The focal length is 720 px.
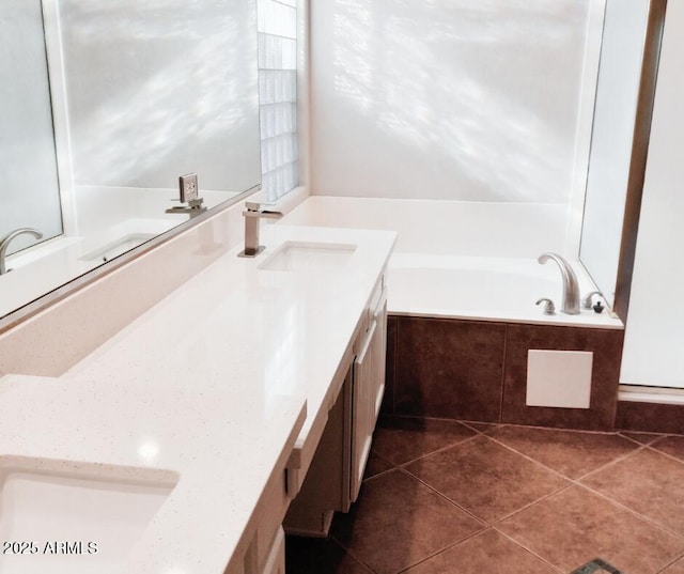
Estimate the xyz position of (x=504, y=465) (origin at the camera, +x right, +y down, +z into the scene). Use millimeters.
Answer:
(592, 648, 2607)

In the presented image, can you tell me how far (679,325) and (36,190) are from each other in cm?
237

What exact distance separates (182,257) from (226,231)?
1.25ft

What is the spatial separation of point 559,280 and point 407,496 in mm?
1537

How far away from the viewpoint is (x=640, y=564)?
2.07 meters

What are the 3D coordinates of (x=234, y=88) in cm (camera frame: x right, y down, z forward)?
(-38, -70, 252)

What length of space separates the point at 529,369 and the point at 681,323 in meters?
0.61

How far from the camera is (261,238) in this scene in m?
2.48

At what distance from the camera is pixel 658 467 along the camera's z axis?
2.59 metres

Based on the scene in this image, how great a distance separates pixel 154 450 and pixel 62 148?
82cm

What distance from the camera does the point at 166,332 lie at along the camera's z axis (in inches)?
63.9

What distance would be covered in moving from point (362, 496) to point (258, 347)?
3.56 ft

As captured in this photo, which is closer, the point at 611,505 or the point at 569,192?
the point at 611,505

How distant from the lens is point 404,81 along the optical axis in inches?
143

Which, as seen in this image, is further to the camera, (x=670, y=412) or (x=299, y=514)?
(x=670, y=412)

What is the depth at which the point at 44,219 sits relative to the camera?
1465 millimetres

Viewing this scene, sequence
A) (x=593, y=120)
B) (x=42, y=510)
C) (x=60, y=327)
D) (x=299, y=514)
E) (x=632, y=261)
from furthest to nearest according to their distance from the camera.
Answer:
1. (x=593, y=120)
2. (x=632, y=261)
3. (x=299, y=514)
4. (x=60, y=327)
5. (x=42, y=510)

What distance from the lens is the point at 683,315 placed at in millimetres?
2775

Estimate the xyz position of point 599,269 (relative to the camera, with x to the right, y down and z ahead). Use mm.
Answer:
(1125, -75, 3145)

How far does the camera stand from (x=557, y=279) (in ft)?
11.4

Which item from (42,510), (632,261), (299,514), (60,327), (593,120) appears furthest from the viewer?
(593,120)

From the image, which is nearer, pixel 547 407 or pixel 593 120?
pixel 547 407

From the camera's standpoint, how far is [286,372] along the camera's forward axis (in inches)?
54.7
